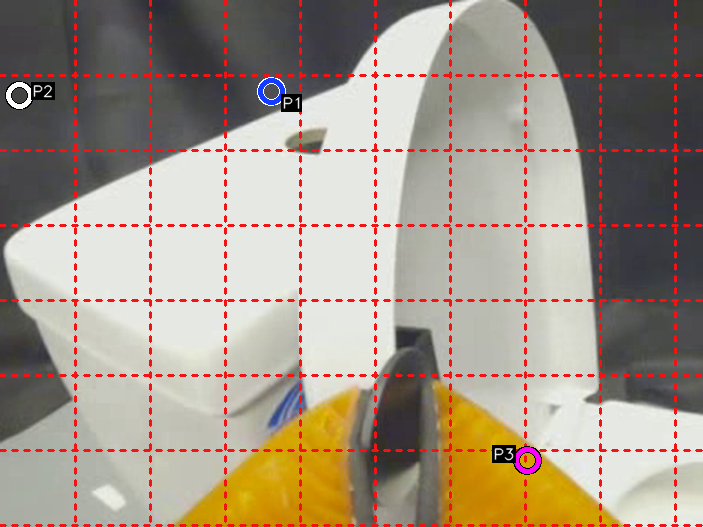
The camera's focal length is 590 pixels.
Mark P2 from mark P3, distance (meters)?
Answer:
My estimate is 1.126 meters.
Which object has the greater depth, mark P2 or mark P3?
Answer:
Mark P2.
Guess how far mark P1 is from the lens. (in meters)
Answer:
Its depth is about 1.000 meters.
